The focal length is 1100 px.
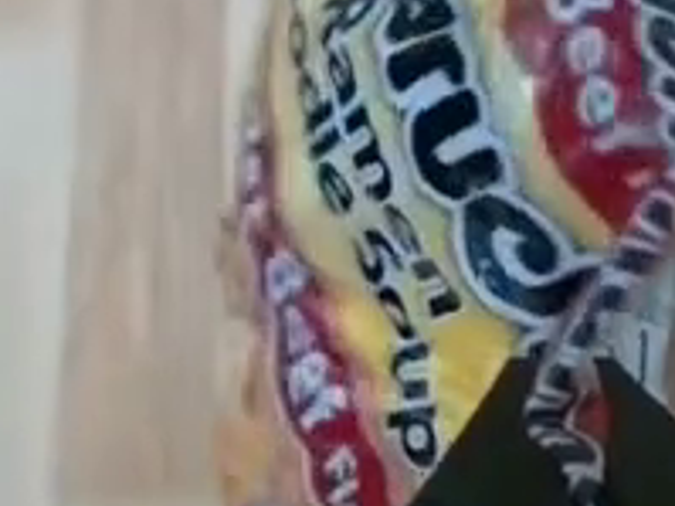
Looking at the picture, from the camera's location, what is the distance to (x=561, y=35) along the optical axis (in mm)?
99

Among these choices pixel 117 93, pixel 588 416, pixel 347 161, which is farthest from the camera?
pixel 117 93

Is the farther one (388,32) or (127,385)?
(127,385)

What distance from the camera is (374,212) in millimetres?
110

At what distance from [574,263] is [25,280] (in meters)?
0.181

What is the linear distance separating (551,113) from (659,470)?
0.035 m

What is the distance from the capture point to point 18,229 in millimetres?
261

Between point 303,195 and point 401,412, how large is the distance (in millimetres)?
25

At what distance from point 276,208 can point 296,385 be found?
0.020m

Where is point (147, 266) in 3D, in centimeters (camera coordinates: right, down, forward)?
(-3.9, 0.3, 23.2)

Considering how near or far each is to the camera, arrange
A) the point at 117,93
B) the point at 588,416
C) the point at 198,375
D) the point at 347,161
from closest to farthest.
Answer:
1. the point at 588,416
2. the point at 347,161
3. the point at 198,375
4. the point at 117,93

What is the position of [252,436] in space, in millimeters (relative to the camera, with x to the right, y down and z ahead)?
(-10, 22, 133)

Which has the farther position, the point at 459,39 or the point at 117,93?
the point at 117,93

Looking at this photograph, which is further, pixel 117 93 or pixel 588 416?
pixel 117 93

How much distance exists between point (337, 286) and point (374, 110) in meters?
0.019

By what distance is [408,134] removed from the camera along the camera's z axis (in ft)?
0.348

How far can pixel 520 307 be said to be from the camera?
0.332 ft

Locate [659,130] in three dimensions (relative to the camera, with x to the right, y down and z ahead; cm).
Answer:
(2.9, -1.1, 9.7)

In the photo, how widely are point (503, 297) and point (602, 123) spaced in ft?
0.061

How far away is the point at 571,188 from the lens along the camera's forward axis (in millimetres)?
98

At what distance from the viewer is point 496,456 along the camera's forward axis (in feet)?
0.265

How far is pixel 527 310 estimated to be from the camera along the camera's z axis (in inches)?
3.97

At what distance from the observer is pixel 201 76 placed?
9.30 inches
